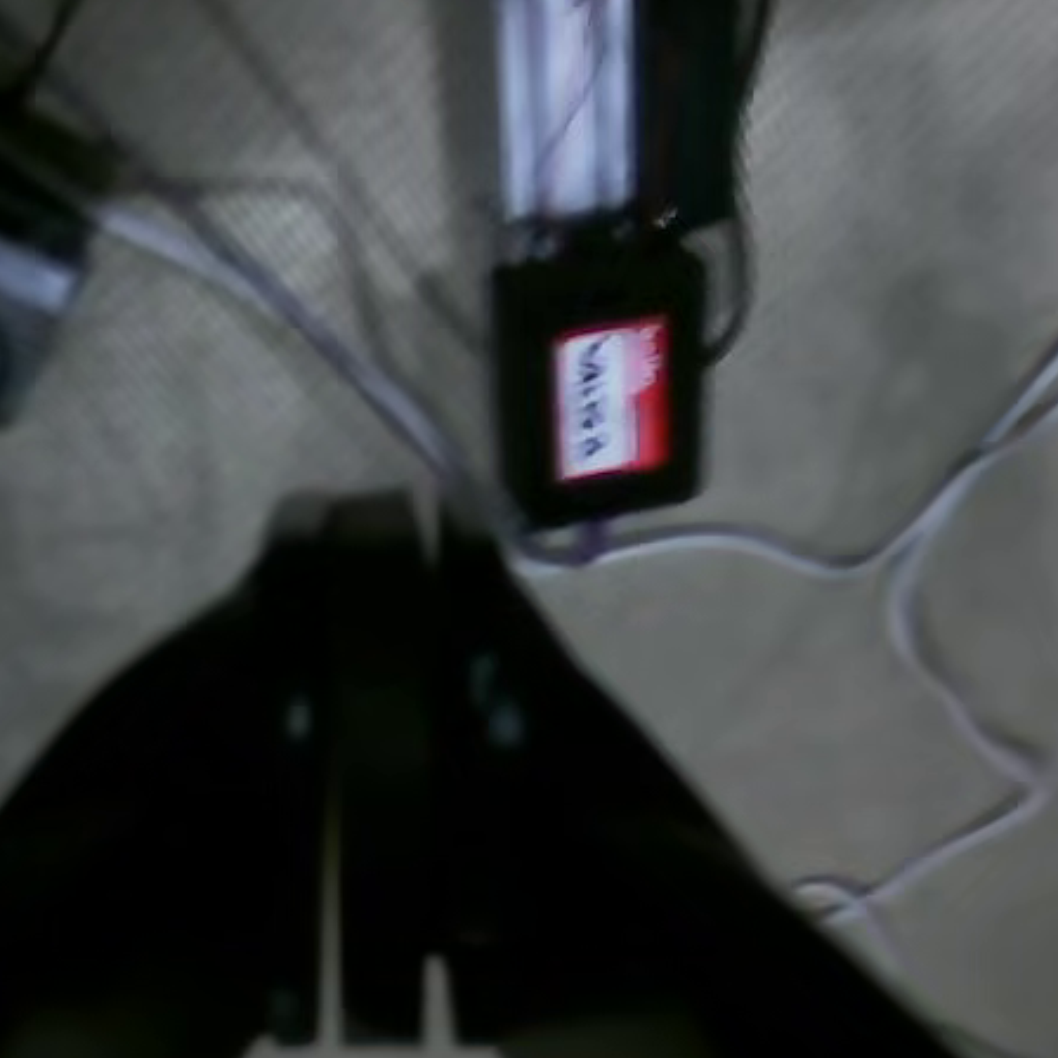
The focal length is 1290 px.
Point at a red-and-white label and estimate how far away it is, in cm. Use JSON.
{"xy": [615, 412], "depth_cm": 59.0}
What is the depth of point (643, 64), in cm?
52.5
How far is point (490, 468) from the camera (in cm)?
67.1
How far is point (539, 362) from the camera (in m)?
0.575
